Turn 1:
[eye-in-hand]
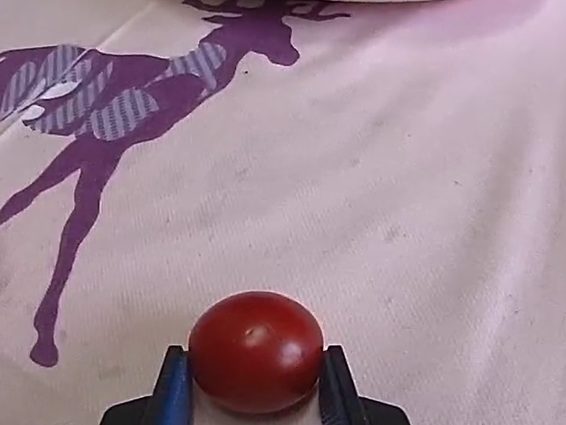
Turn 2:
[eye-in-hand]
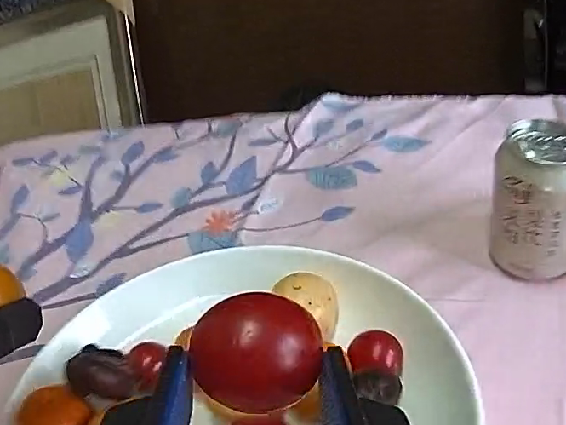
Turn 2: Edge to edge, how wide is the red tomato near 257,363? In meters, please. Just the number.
0.031

